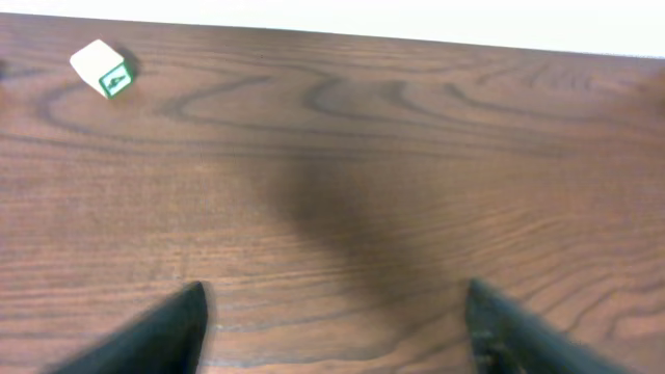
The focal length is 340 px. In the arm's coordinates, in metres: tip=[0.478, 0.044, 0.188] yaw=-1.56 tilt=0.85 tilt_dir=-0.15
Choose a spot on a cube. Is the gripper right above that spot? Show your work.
Cube: at (98, 62)
Going straight down, the gripper lands at: (286, 323)
Gap right in the picture ≈ -0.175 m
Gap up in the picture ≈ 0.202 m
Picture right, in the arm's axes = (cos(yaw), sin(yaw)) = (cos(-1.56), sin(-1.56)) = (0.011, -1.000)
Picture up, in the arm's axes = (-sin(yaw), cos(yaw)) = (1.000, 0.011)
Move = gap right × picture right + gap up × picture up = -0.175 × (0.011, -1.000) + 0.202 × (1.000, 0.011) = (0.200, 0.177) m
Goal = tip + move = (0.478, 0.044) + (0.200, 0.177) = (0.678, 0.221) m
Distance to move = √(0.200² + 0.177²) = 0.267 m
Lined up (within 0.02 m)? 0.267 ≥ 0.02, so no
